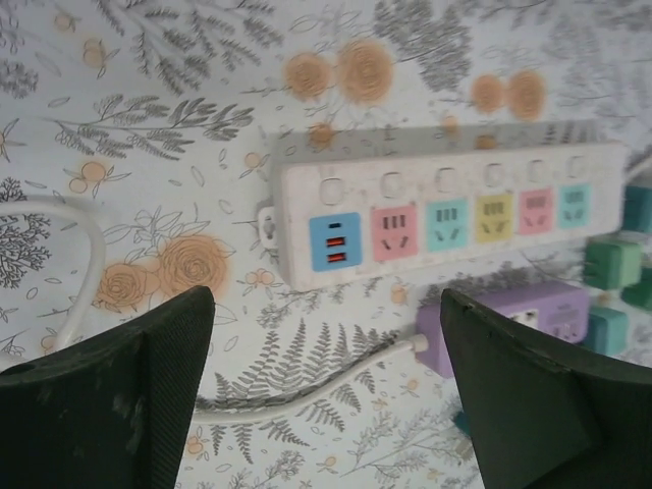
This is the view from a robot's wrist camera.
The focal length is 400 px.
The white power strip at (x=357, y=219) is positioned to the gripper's right.
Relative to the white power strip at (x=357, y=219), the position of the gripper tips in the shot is lower.
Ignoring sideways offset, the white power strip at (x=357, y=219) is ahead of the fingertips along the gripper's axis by 0.093m.
